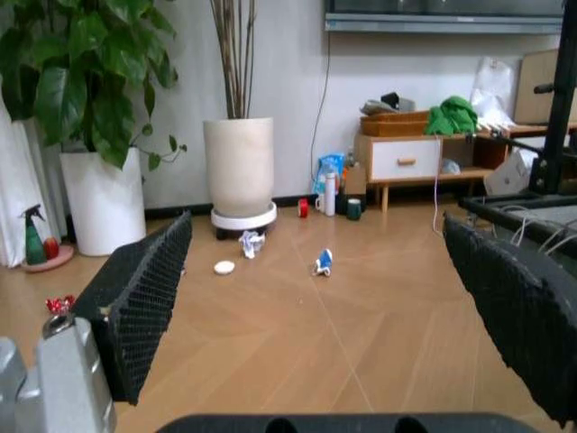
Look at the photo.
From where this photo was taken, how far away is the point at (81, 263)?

146 cm

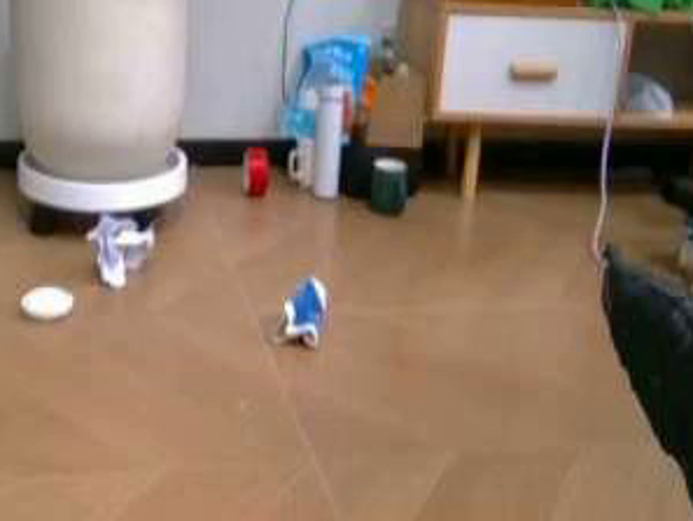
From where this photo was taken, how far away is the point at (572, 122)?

203 cm

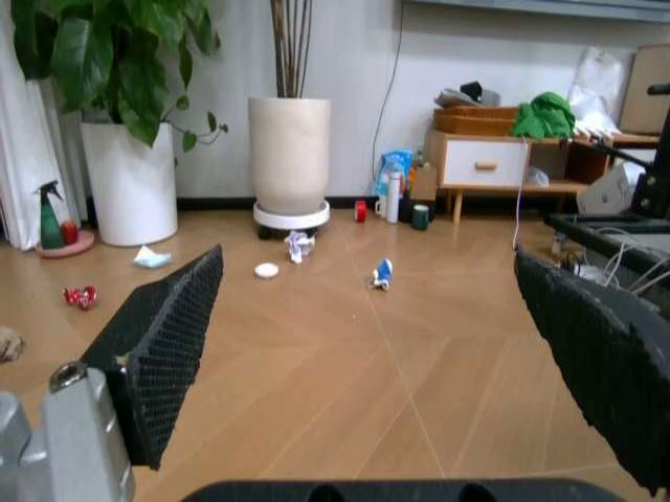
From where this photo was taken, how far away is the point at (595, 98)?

208 cm

